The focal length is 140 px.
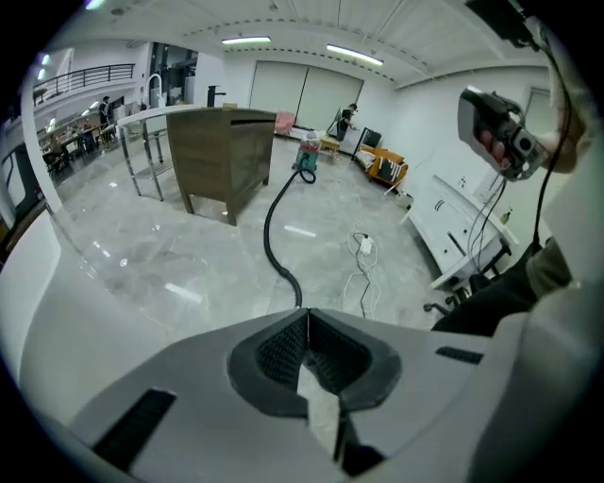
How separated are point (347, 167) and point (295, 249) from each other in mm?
2943

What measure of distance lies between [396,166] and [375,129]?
2.687 m

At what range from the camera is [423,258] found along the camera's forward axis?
1.270 m

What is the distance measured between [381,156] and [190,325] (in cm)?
418.3

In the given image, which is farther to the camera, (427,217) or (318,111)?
(318,111)

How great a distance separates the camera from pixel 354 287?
0.842 metres

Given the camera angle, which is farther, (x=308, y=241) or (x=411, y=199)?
(x=411, y=199)

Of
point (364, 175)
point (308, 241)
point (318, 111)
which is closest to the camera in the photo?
point (308, 241)

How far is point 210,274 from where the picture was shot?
69.6 centimetres

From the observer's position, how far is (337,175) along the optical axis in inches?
93.64

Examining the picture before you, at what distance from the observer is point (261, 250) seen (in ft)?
2.945

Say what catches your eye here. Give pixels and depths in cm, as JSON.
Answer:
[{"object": "vacuum cleaner", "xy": [307, 158], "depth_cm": 196.5}, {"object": "hose", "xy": [266, 234], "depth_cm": 97.0}]

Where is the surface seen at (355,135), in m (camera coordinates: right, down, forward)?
(1.615, -3.369, 3.826)

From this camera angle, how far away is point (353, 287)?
84.0 centimetres

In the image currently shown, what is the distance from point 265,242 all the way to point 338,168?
8.534 ft

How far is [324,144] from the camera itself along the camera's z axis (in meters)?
2.644

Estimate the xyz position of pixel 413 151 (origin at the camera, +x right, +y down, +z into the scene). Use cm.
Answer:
(218.0, -178.6, 216.8)

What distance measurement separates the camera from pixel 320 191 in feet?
5.634
